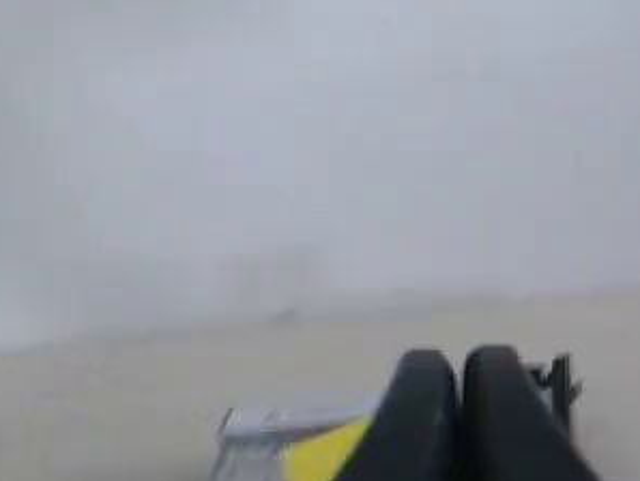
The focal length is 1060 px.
> In this picture, how far from the camera is the spot at pixel column 557, row 273 (inches)?
I'd estimate 27.0 inches.
> i need the depth for the spot at pixel column 490, row 110
In inches, please.
I'd estimate 24.7 inches.
> How far does the camera sit from the spot at pixel column 445, row 430 (inches)?
I'd estimate 3.8 inches.
> Distance of the spot at pixel column 142, row 209 from the lens (inches)?
The depth is 28.2 inches.
> Could you estimate how far the spot at pixel column 46, row 413 is from the camera (inches)?
27.8 inches.
> What distance is there between the spot at pixel column 187, row 398 and the spot at pixel column 557, row 273 (inches)?
Approximately 9.7 inches.
> I'd like the distance from the camera to the spot at pixel column 187, row 398. In inches, please.
It's roughly 26.9 inches from the lens.
> If I'm looking through this camera, how far away is the spot at pixel column 123, row 430 (inches)?
I'd estimate 26.4 inches.
